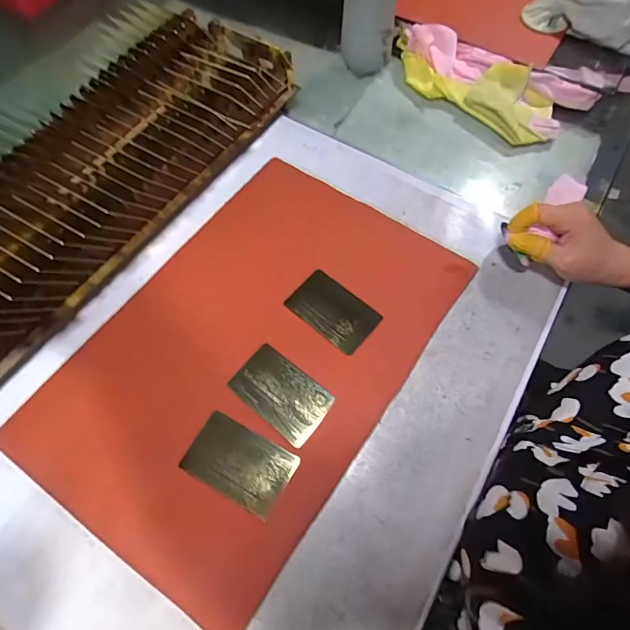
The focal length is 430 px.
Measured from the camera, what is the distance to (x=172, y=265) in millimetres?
436

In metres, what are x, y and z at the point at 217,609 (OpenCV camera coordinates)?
(-0.071, 0.214, 0.319)

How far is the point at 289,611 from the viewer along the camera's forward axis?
1.048ft

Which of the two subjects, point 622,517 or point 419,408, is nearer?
point 622,517

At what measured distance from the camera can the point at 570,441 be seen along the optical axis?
23.0 centimetres

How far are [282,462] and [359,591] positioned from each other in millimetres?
110

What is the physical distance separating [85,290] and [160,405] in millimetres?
138

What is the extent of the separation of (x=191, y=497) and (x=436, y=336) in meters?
0.255

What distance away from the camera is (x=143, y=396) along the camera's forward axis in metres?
0.379

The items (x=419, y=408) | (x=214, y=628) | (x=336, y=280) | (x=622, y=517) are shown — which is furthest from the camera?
(x=336, y=280)

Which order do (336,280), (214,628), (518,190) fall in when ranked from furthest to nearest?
1. (518,190)
2. (336,280)
3. (214,628)

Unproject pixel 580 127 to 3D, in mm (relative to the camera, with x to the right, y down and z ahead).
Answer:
(341, -241, 534)

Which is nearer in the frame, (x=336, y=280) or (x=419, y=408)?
(x=419, y=408)

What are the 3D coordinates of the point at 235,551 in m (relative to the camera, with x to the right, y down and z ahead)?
(-0.060, 0.181, 0.333)

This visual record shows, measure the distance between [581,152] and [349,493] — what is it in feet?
1.585

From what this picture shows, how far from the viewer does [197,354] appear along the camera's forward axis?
1.302 feet

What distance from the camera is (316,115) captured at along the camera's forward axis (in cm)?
55.4

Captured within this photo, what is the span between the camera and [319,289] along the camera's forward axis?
1.379ft

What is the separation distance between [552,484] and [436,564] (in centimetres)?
16.3

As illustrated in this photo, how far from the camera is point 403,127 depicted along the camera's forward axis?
1.770 feet

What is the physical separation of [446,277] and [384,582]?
0.894 feet

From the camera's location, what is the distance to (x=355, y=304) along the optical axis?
1.342ft
